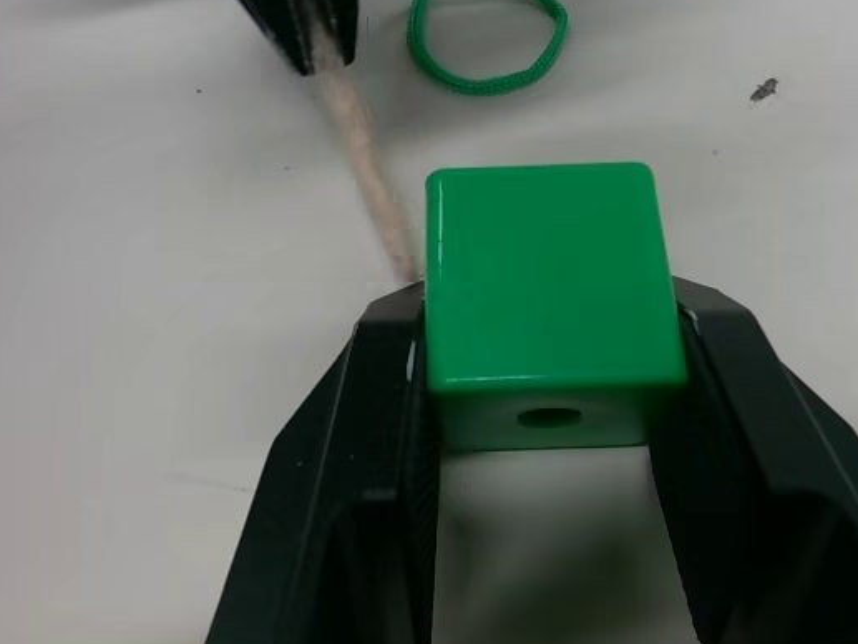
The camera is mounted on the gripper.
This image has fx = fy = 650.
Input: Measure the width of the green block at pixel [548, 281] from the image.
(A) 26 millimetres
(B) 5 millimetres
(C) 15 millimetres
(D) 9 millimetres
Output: (A)
